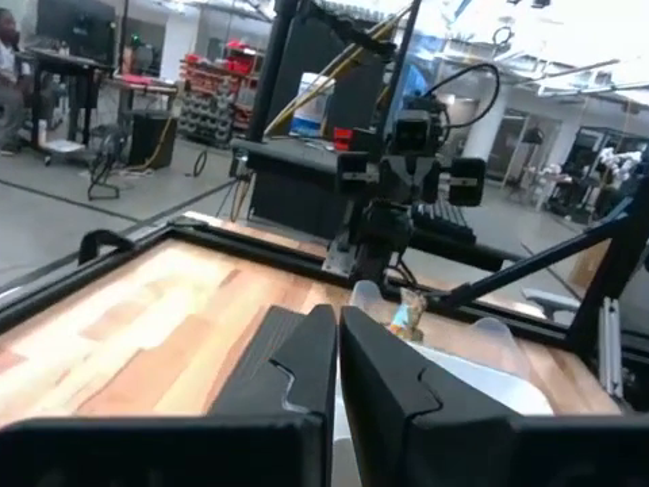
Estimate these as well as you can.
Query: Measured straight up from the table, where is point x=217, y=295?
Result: 0 mm
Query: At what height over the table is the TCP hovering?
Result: 259 mm
